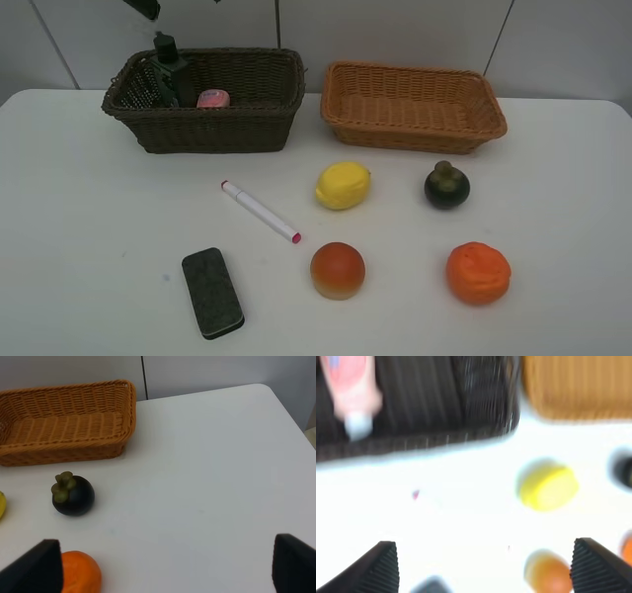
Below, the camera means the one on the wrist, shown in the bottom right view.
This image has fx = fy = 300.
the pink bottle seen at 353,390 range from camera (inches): 13.1
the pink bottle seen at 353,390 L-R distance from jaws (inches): 5.4 to the left
